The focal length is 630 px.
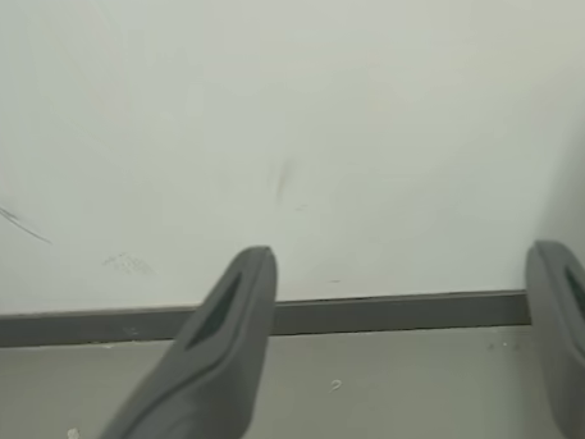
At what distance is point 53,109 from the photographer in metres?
0.513

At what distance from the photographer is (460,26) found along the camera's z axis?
402 mm

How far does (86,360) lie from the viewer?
68.9cm

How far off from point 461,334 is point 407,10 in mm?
319

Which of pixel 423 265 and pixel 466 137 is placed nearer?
pixel 466 137

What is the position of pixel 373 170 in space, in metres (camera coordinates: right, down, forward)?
(0.064, -0.038, 0.494)

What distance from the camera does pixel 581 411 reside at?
0.080 metres

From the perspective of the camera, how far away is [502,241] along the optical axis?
1.697ft

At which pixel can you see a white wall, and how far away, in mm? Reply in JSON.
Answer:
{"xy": [190, 14], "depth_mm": 436}

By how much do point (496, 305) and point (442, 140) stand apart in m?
0.190

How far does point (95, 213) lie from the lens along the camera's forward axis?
58.1 centimetres

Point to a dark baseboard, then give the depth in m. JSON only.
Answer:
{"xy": [379, 312], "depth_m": 0.599}

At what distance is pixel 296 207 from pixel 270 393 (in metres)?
0.184

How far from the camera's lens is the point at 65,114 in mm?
514

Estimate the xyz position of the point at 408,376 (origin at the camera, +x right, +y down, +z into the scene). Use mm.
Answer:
(107, 143, 572)

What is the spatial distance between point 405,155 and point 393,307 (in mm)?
174

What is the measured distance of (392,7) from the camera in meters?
0.404

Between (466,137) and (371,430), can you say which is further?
(371,430)
